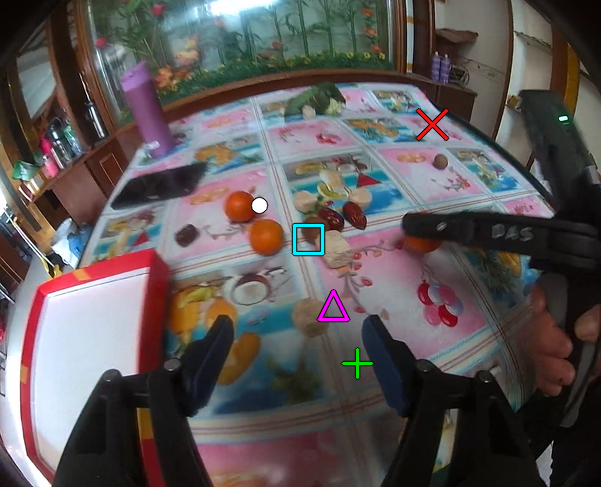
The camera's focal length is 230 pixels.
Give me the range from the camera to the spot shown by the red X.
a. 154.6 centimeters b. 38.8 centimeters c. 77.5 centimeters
b
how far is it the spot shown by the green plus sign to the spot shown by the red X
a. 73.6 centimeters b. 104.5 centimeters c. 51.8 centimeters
c
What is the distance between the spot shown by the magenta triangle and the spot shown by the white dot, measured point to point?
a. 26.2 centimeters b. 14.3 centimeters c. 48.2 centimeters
b
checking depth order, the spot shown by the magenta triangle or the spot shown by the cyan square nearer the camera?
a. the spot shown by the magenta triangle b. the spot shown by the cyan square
a
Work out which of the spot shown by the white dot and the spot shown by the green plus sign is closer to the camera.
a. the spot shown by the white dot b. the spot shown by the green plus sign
b
